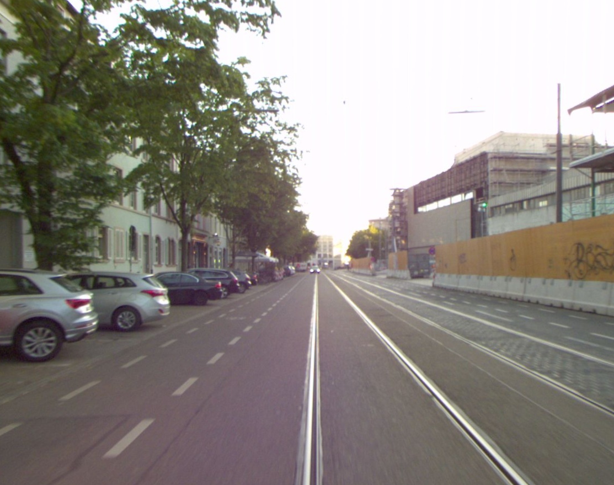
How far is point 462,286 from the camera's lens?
97.4 ft

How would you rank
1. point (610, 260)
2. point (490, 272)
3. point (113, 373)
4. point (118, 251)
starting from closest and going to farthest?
point (113, 373), point (610, 260), point (490, 272), point (118, 251)

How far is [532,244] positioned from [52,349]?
57.7 feet

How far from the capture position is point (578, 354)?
8958 mm

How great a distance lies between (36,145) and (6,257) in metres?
11.0

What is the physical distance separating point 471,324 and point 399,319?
2.16 m

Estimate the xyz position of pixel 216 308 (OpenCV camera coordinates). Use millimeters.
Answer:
(-3580, 2692, 20003)

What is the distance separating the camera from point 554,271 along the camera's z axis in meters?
18.1

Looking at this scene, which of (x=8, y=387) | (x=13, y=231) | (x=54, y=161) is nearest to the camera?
(x=8, y=387)

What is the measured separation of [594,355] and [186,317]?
12.1 m

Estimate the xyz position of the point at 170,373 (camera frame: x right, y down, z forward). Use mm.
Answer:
(-2199, 2138, 8091)

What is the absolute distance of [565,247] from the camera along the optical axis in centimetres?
1720

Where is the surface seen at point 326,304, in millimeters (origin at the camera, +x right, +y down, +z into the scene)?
(843, 2563, 20428)

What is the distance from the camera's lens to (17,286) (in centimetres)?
872

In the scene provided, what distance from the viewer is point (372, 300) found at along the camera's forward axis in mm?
22457

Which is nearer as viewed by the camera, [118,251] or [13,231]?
[13,231]

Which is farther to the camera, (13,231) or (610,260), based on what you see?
(13,231)

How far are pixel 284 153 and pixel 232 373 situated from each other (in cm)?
1606

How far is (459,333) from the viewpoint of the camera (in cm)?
1187

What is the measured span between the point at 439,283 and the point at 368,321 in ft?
71.3

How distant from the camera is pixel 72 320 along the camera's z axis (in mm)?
8804

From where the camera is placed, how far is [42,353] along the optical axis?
8552 millimetres

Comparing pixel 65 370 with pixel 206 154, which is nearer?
pixel 65 370
